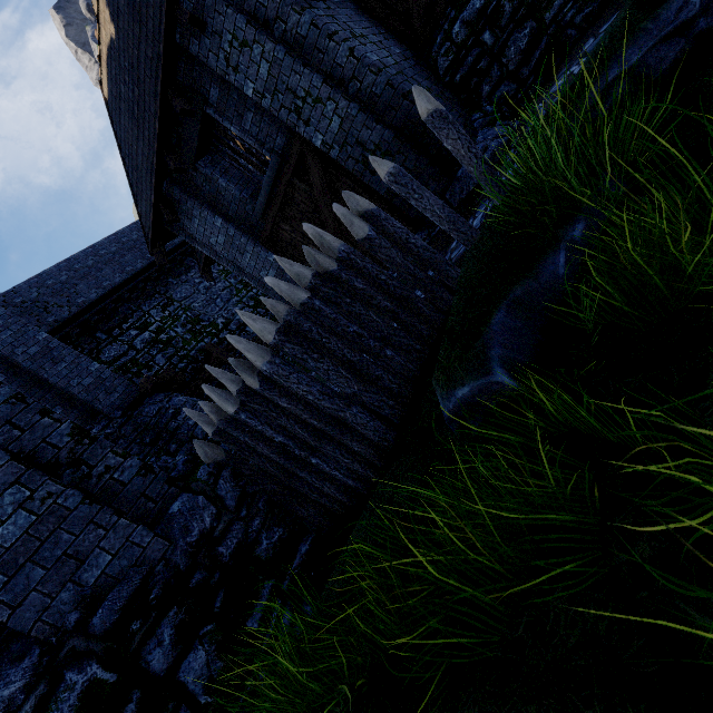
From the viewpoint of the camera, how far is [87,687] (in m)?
2.74

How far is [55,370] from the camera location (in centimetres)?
920

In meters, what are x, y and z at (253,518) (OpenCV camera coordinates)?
(-1.19, 1.86, 4.10)

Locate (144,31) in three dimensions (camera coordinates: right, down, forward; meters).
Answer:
(-3.95, -6.05, 6.64)

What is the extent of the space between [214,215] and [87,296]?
12468mm

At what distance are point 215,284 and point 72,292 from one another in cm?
687

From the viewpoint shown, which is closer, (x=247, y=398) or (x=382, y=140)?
(x=247, y=398)

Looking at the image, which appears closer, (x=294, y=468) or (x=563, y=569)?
(x=563, y=569)

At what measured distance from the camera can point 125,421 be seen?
9.20 m

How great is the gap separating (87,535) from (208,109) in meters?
7.64

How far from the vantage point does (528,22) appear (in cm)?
649

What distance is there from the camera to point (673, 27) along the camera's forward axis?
9.72 ft

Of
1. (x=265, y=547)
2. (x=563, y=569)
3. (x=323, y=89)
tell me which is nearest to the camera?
(x=563, y=569)

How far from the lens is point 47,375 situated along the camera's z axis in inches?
356

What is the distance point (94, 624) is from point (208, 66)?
27.9 ft

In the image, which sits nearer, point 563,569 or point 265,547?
point 563,569

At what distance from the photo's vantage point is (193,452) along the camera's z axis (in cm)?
926

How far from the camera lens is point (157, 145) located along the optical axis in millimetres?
7492

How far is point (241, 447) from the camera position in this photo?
421 centimetres

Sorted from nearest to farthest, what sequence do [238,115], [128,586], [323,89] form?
[128,586] < [323,89] < [238,115]

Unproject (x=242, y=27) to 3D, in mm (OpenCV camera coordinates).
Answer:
(-1893, -5458, 5910)

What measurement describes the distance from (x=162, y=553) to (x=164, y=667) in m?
0.90

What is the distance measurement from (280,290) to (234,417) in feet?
5.01
